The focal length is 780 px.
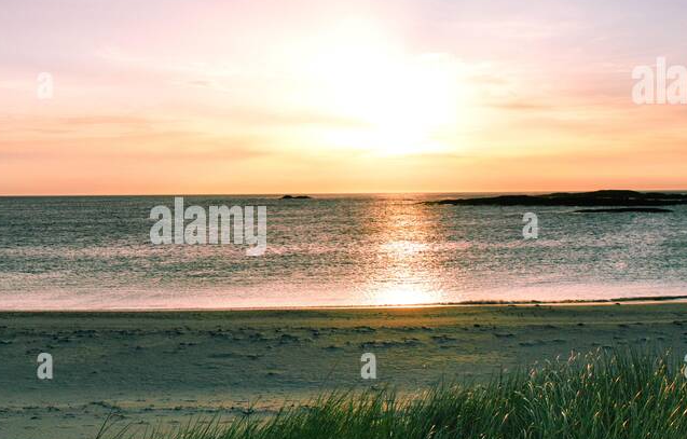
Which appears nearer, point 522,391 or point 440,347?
point 522,391

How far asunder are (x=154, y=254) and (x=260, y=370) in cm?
2961

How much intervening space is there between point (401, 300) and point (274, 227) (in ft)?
183

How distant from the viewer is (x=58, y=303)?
20262mm

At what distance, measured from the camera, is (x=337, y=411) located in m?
5.10

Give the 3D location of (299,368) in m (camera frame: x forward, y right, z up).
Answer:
(11.29, -0.66, -2.18)

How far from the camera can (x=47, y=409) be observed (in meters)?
8.47

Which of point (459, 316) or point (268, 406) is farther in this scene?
point (459, 316)

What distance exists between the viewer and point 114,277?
27687 millimetres

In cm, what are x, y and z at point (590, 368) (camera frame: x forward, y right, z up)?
(663, 195, -122)

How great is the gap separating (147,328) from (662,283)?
19437 mm

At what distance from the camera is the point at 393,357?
12.1m

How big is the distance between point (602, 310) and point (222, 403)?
10.8 metres

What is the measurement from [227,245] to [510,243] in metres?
18.3

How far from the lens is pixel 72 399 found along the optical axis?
899 centimetres

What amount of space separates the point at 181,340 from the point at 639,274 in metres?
22.4

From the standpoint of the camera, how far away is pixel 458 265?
3573 centimetres

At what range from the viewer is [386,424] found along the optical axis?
491cm

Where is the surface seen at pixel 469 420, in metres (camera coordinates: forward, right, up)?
(5.49, 0.85, -1.39)

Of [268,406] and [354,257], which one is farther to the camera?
[354,257]

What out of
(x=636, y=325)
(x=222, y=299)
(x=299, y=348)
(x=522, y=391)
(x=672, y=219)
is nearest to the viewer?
(x=522, y=391)

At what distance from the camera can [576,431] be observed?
488 centimetres

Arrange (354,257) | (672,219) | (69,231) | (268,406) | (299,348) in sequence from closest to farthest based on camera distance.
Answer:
(268,406)
(299,348)
(354,257)
(69,231)
(672,219)
